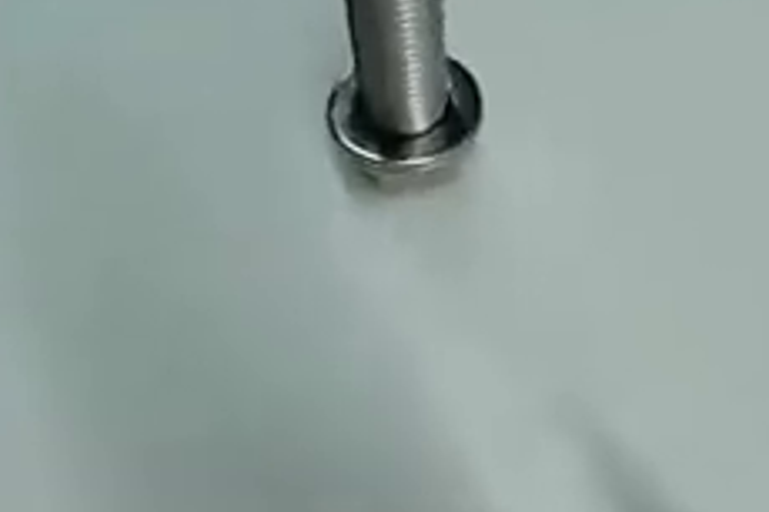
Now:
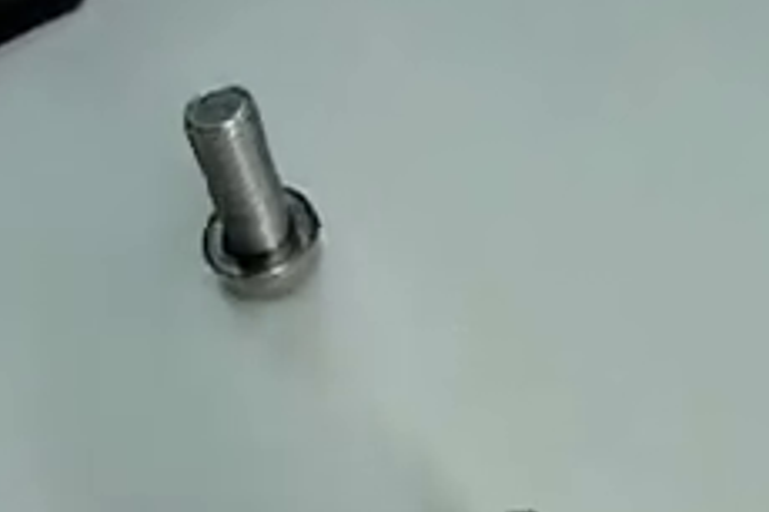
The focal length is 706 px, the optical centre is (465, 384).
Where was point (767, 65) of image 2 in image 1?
out of view
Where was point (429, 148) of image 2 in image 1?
[598, 28]
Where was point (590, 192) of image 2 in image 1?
out of view
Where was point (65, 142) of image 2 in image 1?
out of view
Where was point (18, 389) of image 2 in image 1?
[77, 285]
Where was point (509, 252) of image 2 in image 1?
[697, 164]
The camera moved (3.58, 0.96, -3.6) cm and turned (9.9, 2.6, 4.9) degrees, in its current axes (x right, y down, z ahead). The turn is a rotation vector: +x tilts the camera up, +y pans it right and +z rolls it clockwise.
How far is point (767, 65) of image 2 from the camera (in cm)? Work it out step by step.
Match in image 1: out of view, so can't triangulate
Estimated depth ≈ 27.2 cm
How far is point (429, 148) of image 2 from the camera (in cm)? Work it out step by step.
Match in image 1: (598, 28)
Lens distortion: too large to triangulate
Estimated depth ≈ 24.2 cm
